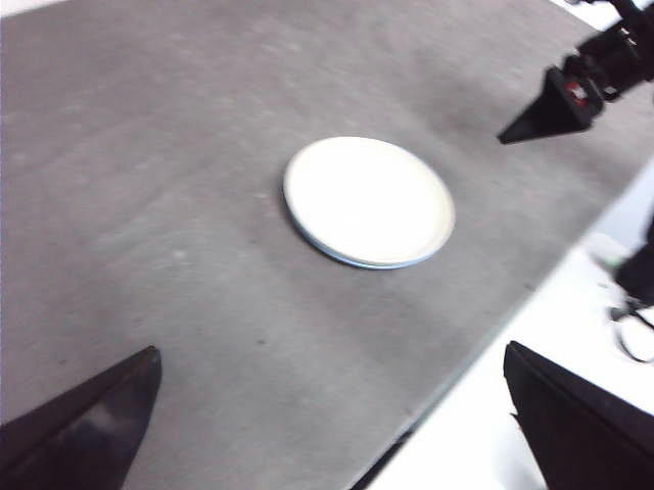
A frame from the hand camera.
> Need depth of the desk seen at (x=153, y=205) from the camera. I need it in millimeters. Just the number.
540
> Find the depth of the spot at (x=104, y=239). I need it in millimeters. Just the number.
507
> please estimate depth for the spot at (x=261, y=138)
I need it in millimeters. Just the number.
625
